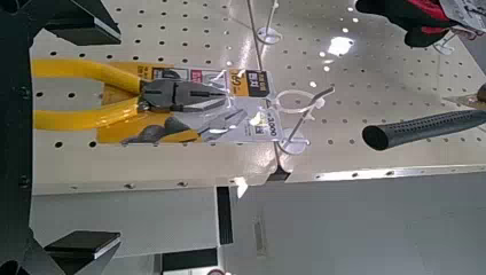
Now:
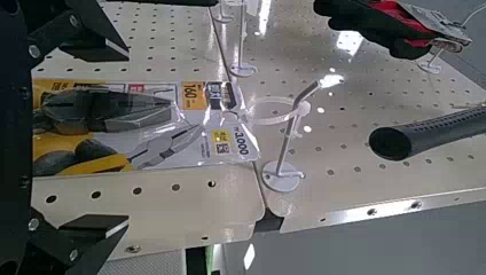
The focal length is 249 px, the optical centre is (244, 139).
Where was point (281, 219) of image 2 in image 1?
[287, 174]
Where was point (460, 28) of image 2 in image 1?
[481, 15]
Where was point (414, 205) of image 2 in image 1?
[388, 173]
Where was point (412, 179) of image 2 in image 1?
[392, 154]
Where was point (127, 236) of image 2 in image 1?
[180, 177]
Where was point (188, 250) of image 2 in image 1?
[219, 188]
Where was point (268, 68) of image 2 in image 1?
[292, 36]
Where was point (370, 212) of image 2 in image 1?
[354, 175]
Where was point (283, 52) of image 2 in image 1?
[308, 18]
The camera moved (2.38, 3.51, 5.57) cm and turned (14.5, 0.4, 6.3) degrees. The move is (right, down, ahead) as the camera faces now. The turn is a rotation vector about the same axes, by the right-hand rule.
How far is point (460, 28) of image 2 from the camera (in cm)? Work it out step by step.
Match in image 1: (481, 15)
Lens distortion: small
Corrected for the turn = (481, 15) rotated by (-14.5, -0.4, -6.3) degrees = (445, 65)
Parallax in y = 65 - 28 = 37 px
Pixels from centre = 65 - 139 = -74 px
Depth = (focal length × move down - pixels from centre × move ahead) / parallax = (249 × 3.51 - (-74) × 5.57) / 37 = (873.99 - (-412.18)) / 37 = 1286.17 / 37 = 34.8 cm
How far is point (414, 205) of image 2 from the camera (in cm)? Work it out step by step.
Match in image 1: (388, 173)
Lens distortion: small
Corrected for the turn = (388, 173) rotated by (-14.5, -0.4, -6.3) degrees = (401, 223)
Parallax in y = 223 - 205 = 18 px
Pixels from centre = 223 - 139 = 84 px
Depth = (focal length × move down - pixels from centre × move ahead) / parallax = (249 × 3.51 - 84 × 5.57) / 18 = (873.99 - 467.88) / 18 = 406.11 / 18 = 22.6 cm
